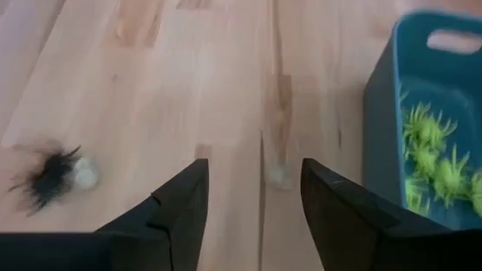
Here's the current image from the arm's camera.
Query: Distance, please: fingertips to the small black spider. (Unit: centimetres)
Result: Distance is 13.9 cm.
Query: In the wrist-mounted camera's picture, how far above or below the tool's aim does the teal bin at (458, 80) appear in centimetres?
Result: Go 1.5 cm up.
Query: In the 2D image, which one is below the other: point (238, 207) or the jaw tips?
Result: In the 2D image, point (238, 207) is below the jaw tips.
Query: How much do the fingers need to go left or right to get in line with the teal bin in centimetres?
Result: It's 15.4 cm right.
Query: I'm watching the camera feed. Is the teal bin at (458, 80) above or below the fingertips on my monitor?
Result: The teal bin at (458, 80) appears above the fingertips in the camera image.
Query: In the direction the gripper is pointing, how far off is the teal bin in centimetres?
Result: Close to 10.8 cm.
